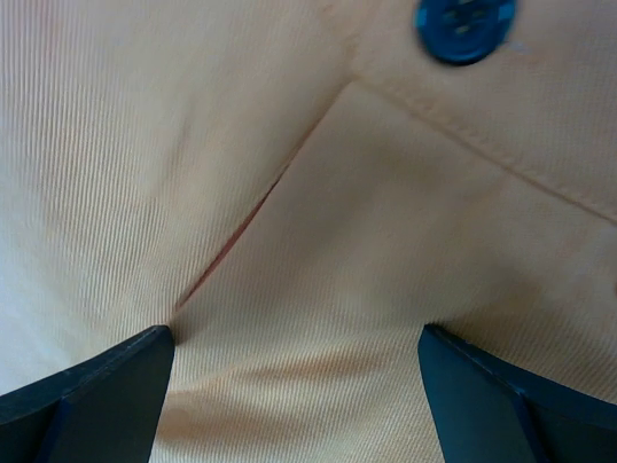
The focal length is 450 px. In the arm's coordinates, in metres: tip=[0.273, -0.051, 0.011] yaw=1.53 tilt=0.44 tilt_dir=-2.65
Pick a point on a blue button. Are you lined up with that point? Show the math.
Blue button: at (461, 23)
Where the gripper would land: (294, 336)
Gap right in the picture ~ 0.040 m
Gap up in the picture ~ 0.090 m
Picture right, in the arm's axes = (cos(yaw), sin(yaw)) = (cos(1.53), sin(1.53)) = (0.041, 0.999)
Picture up, in the arm's axes = (-sin(yaw), cos(yaw)) = (-0.999, 0.041)
Move = gap right * picture right + gap up * picture up = 0.040 * (0.041, 0.999) + 0.090 * (-0.999, 0.041) = (-0.088, 0.044) m
Target = tip + move = (0.273, -0.051) + (-0.088, 0.044) = (0.185, -0.007) m
Length of the move = sqrt((-0.088)**2 + 0.044**2) = 0.098 m
Lined up (within 0.02 m)? 0.098 >= 0.02, so no
